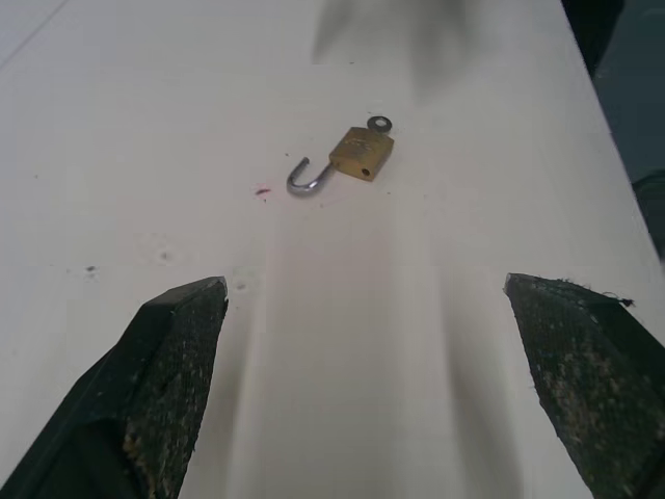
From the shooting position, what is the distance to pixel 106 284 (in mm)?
179

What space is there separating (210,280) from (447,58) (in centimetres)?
22.0

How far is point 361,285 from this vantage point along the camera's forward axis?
0.547 ft

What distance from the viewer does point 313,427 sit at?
137 millimetres

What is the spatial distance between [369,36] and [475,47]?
0.225 ft

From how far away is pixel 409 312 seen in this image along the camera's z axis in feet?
0.518

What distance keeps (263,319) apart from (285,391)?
3.0 cm

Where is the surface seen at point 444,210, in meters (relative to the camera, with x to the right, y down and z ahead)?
(0.050, -0.019, 0.184)

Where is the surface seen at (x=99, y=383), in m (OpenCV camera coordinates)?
(-0.035, 0.020, 0.061)

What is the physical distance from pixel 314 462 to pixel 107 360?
0.290 ft

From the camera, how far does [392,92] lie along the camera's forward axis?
0.237m

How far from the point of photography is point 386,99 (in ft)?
0.765

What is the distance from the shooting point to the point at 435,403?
138mm

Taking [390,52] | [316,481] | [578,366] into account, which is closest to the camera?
[578,366]

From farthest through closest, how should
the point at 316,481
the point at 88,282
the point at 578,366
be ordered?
the point at 88,282, the point at 316,481, the point at 578,366

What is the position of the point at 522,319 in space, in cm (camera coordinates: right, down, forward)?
(4.4, 1.6, 9.5)

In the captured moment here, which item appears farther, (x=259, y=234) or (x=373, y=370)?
(x=259, y=234)

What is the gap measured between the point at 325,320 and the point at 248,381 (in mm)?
36

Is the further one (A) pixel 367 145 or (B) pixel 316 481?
(A) pixel 367 145

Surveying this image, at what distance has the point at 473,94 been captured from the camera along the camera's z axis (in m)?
0.230

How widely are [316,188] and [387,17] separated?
0.162 metres

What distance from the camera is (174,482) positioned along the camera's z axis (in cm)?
7.0

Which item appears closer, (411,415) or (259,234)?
(411,415)
